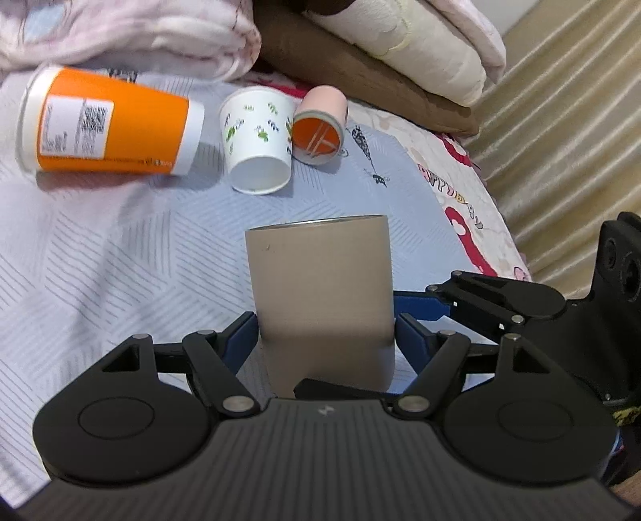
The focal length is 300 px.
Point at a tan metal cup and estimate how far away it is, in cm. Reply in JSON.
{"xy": [321, 293], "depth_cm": 11.8}
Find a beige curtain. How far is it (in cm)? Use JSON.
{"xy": [561, 140], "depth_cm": 76.6}
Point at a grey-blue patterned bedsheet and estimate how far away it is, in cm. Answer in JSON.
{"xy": [120, 241], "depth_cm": 16.4}
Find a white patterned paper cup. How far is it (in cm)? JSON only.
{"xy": [257, 140], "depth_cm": 21.6}
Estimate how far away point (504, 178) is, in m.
0.97
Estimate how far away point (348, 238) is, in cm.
11.5
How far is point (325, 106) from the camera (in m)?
0.29
